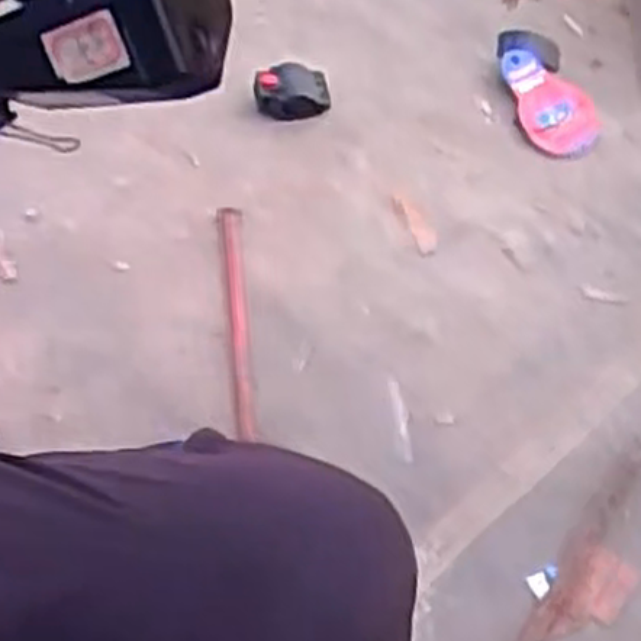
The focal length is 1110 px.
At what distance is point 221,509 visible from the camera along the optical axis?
445 millimetres

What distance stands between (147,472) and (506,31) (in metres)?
0.87

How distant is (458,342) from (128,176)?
1.104ft

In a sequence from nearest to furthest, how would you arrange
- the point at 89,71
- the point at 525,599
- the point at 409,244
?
the point at 89,71 < the point at 525,599 < the point at 409,244

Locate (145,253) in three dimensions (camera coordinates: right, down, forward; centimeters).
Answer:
(-15.6, -5.9, 103.1)

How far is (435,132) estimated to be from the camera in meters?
1.13

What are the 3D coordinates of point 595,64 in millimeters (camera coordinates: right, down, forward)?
(292, -270, 1191)

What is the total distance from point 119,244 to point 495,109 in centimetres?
40.3

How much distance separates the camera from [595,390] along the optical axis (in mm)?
993

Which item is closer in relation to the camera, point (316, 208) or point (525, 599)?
point (525, 599)

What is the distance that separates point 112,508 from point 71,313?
1.908ft

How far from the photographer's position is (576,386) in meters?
0.99

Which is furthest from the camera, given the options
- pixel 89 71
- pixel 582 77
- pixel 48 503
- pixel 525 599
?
pixel 582 77

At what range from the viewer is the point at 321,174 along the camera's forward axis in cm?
110.1

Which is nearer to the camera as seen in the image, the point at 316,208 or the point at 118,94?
the point at 118,94

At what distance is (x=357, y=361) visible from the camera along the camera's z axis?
3.305 feet

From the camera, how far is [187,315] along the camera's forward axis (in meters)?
1.02

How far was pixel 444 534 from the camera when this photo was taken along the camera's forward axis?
92.8 centimetres

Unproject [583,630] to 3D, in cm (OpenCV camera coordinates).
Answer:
(21.8, 25.6, 89.0)

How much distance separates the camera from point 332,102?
3.662 feet

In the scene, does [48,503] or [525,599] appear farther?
[525,599]

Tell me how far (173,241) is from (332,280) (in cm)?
14.8

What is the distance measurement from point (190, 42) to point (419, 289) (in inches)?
29.54
